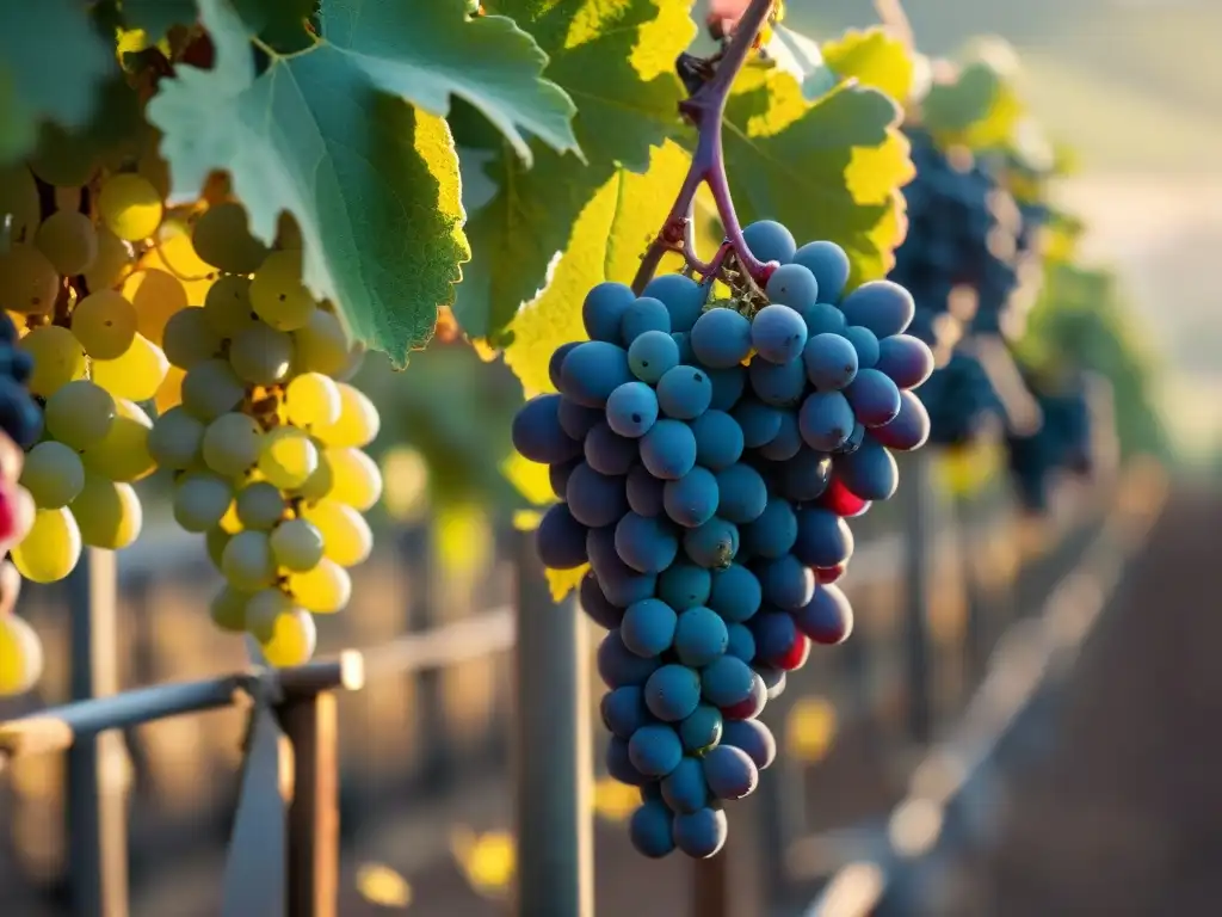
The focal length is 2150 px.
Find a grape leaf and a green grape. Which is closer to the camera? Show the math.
Grape leaf: at (593, 262), depth ≈ 71.1 cm
Green grape: at (123, 445), depth ≈ 63.7 cm
Depths: 63.7 < 71.1
Closer to the camera: green grape
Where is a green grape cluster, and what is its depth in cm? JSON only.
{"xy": [266, 438], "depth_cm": 65.5}
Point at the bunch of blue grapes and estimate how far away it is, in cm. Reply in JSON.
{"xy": [718, 505], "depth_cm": 64.1}
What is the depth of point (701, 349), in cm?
62.2
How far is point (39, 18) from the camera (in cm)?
51.2
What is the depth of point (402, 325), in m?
0.587
